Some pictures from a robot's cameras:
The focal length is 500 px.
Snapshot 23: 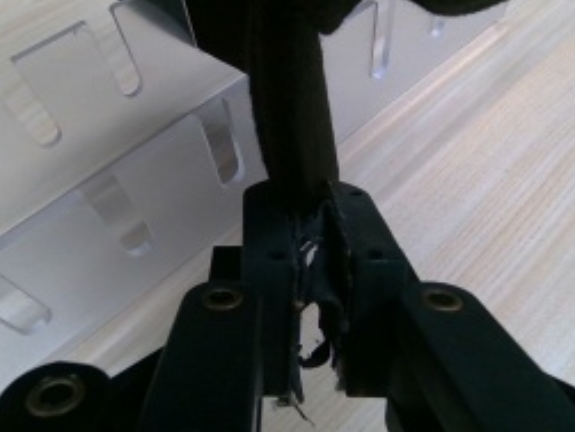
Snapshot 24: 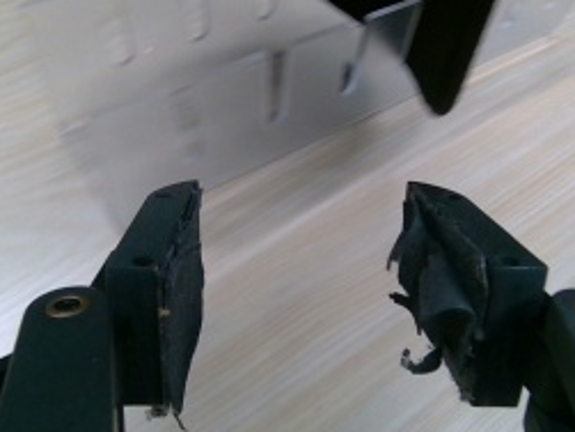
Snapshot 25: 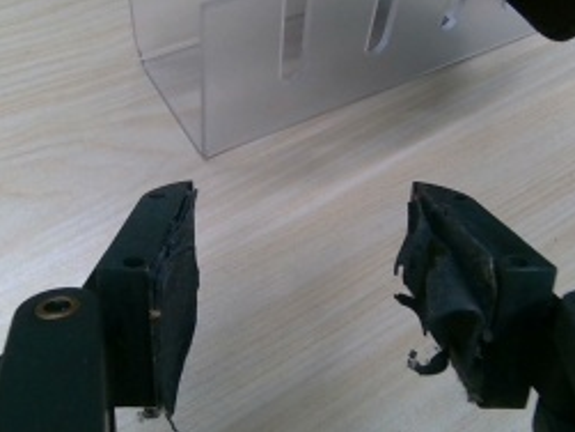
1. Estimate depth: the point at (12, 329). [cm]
6.4
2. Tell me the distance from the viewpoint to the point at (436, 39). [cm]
21.4
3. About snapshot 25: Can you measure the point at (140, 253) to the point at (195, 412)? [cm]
8.3
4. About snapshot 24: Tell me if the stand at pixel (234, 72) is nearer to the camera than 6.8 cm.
No
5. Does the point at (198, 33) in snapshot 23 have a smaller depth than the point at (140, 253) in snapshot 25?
No
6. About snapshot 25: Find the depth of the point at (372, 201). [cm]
19.3
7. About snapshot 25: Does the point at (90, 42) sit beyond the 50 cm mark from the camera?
No
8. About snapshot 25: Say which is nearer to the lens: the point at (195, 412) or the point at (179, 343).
point at (179, 343)
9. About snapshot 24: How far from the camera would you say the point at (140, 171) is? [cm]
17.8
